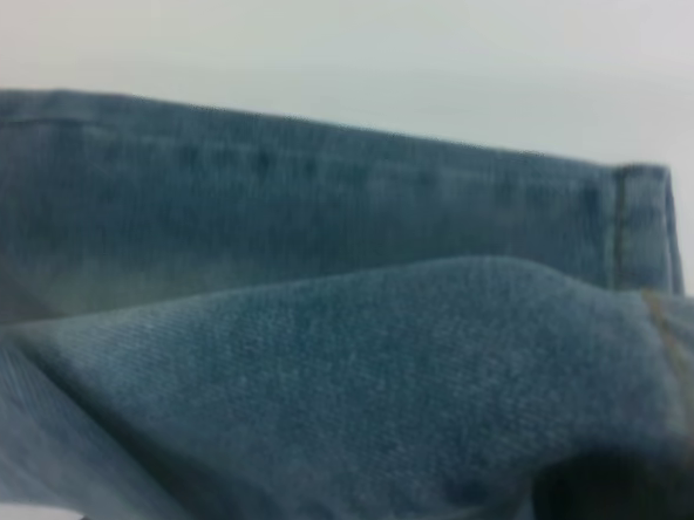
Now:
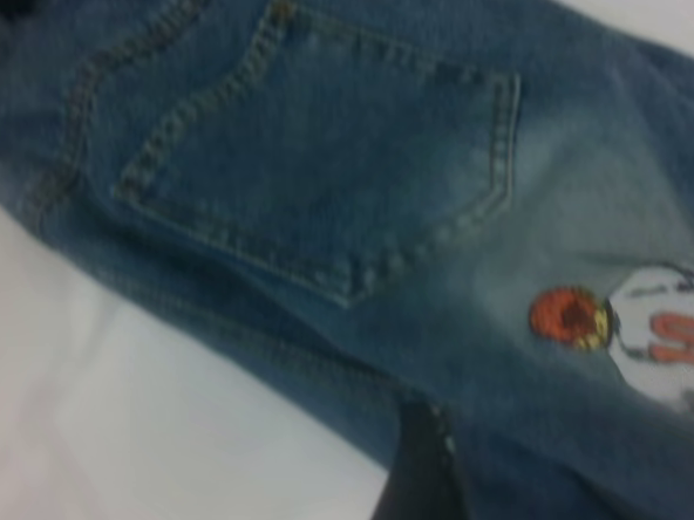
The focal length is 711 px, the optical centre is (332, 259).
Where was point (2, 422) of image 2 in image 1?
out of view
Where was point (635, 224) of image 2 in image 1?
[106, 264]
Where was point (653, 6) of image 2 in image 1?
[124, 65]
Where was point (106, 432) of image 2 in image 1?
out of view
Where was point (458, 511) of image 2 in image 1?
on the gripper
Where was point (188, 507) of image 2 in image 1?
out of view
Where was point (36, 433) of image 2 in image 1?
out of view
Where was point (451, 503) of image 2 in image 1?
on the gripper
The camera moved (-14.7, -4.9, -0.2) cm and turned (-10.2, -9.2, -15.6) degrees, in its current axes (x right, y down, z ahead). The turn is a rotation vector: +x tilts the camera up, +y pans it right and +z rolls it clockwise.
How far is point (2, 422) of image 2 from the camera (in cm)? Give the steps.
Match in image 1: out of view, so can't triangulate
Depth ≈ 29.1 cm
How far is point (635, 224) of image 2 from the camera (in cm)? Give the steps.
Match in image 1: (106, 264)
Lens distortion: small
Corrected for the turn = (106, 264) rotated by (10.2, 9.2, 15.6) degrees = (246, 94)
Disparity in x = 246 - 635 = -389 px
Pixels from centre = 246 - 332 = -86 px
Depth = (focal length · move right - pixels from centre · move ahead) / disparity = (711 · (-14.7) - (-86) · (-0.2)) / (-389) = (-10451.7 - 17.2) / (-389) = -10468.9 / (-389) = 26.9 cm
